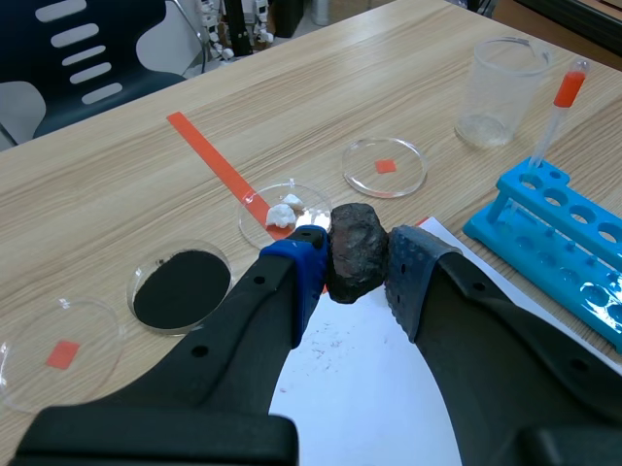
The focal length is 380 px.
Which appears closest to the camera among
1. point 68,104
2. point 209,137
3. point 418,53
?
point 209,137

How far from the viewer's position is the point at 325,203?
0.38m

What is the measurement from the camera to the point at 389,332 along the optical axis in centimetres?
29.9

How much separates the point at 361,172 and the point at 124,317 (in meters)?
0.26

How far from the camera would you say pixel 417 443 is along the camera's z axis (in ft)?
0.83

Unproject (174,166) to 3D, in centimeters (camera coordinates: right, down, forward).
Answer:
(-15.4, -8.1, 41.8)

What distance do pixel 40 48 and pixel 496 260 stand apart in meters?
0.99

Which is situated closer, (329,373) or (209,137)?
(329,373)

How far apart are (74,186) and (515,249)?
43.8 centimetres

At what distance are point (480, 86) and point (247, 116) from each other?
10.45 inches

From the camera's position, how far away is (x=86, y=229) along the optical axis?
14.40 inches

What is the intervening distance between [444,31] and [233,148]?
0.41 meters

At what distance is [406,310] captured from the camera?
0.14 meters

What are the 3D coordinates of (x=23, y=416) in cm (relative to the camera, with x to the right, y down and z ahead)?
(-20.3, 12.3, 26.5)

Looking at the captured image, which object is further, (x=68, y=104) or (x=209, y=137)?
(x=68, y=104)

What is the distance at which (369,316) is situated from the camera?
1.008 feet

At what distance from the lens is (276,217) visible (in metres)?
0.36

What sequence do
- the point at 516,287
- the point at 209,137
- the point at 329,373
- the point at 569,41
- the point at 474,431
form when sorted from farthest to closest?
the point at 569,41 > the point at 209,137 > the point at 516,287 > the point at 329,373 > the point at 474,431

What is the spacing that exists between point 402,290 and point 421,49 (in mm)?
540

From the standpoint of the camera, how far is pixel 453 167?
0.41 meters

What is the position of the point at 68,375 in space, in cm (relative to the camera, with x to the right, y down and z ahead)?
(-18.3, 10.1, 28.2)

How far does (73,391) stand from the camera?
274mm

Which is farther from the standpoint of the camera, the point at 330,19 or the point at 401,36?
the point at 330,19
